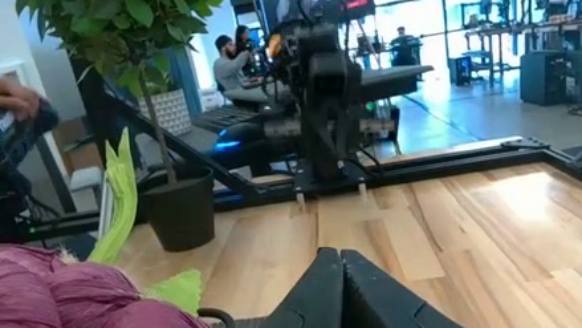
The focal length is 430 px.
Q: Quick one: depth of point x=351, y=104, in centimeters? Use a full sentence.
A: The estimated depth of point x=351, y=104 from the camera is 56.7 cm.
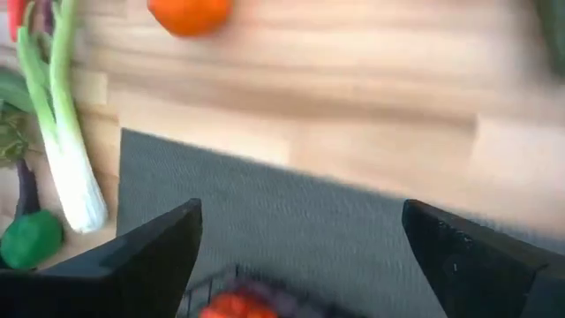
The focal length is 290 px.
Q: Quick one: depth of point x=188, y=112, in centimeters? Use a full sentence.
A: The estimated depth of point x=188, y=112 from the camera is 33.1 cm.
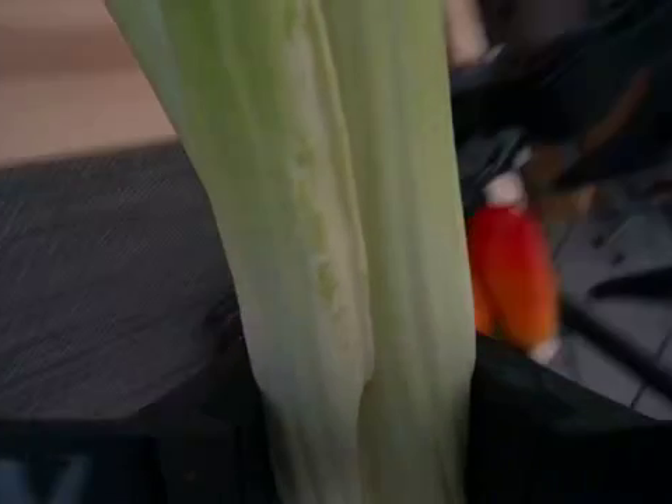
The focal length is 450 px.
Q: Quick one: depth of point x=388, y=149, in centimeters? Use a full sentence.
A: The estimated depth of point x=388, y=149 from the camera is 6.5 cm.
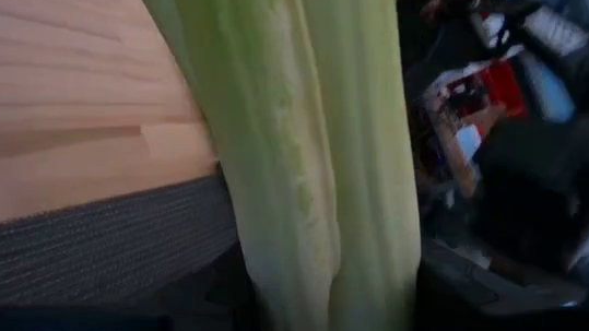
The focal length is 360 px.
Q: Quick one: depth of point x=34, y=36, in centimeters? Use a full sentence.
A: The estimated depth of point x=34, y=36 from the camera is 35.6 cm.
